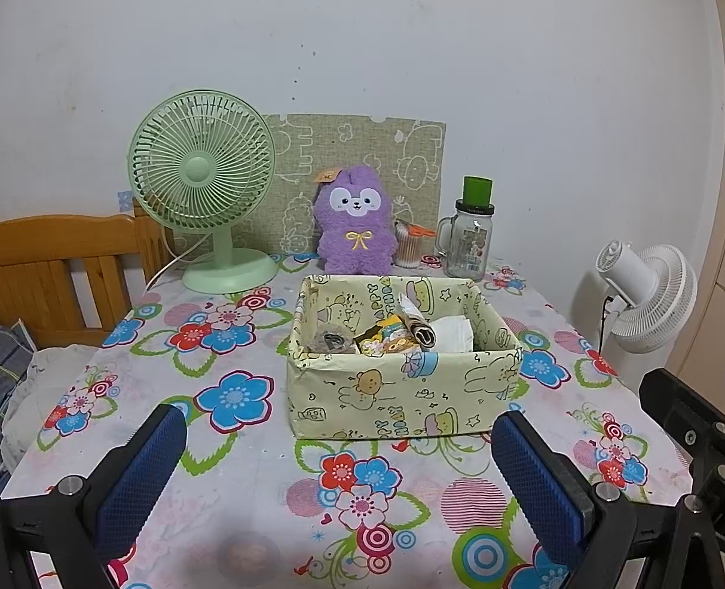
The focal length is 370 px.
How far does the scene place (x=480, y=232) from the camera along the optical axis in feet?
2.065

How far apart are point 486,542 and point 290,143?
2.267ft

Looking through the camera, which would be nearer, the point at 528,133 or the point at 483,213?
the point at 483,213

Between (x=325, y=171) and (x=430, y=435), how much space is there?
542 millimetres

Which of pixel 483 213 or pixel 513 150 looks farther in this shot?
pixel 513 150

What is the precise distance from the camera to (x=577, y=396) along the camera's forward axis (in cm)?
37.7

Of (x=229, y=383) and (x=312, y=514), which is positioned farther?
(x=229, y=383)

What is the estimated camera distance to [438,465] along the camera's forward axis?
297 millimetres

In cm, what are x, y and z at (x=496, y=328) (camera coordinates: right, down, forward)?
(12.9, 3.2, 33.6)

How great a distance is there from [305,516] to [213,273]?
0.459 m

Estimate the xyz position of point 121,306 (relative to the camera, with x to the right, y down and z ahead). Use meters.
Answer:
(-0.555, 0.026, 0.718)

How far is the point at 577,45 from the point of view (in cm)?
60.7

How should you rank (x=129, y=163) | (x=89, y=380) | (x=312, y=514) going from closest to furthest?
(x=312, y=514), (x=89, y=380), (x=129, y=163)

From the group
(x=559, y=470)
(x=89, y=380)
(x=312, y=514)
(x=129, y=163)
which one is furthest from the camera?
(x=129, y=163)

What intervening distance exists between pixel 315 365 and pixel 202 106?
38.7 cm

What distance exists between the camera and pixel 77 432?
0.897ft

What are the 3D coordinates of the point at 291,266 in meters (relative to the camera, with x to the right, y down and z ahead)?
(-0.133, -0.053, 0.685)

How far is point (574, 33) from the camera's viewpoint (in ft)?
1.940

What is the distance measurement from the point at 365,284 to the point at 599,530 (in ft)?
1.192

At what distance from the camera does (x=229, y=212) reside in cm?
51.0

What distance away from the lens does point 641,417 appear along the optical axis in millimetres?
336

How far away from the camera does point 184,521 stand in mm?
221

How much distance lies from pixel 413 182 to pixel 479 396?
1.739ft
